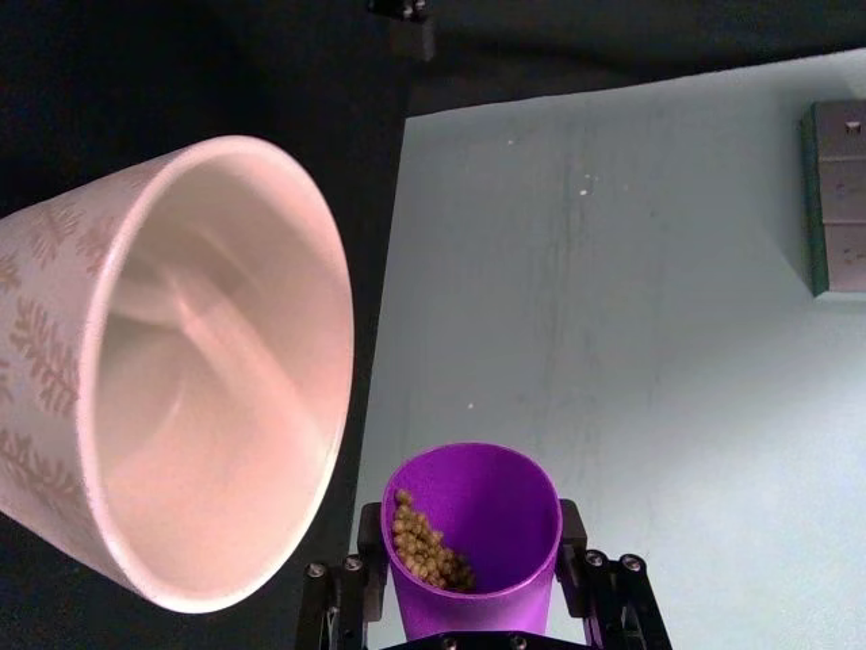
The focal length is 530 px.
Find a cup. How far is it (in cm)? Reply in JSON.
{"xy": [179, 332], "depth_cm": 21.1}
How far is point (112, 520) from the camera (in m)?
0.108
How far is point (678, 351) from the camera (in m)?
0.691
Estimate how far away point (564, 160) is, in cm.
79.0
